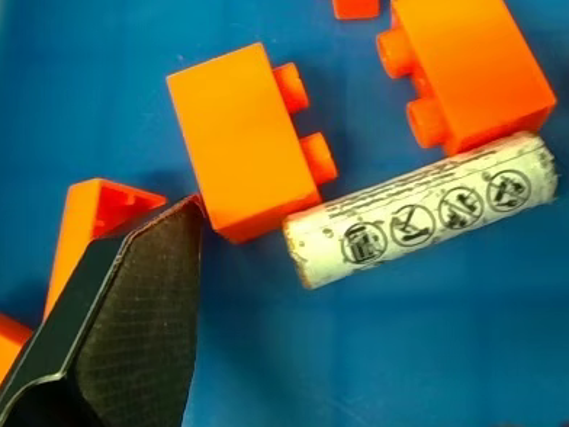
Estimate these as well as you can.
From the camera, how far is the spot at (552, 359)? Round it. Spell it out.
Ten centimetres.

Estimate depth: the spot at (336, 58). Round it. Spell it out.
Twelve centimetres.

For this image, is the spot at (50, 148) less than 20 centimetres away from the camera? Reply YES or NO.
YES.

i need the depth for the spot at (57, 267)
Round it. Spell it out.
Ten centimetres.

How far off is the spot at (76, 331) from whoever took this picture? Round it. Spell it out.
Seven centimetres.

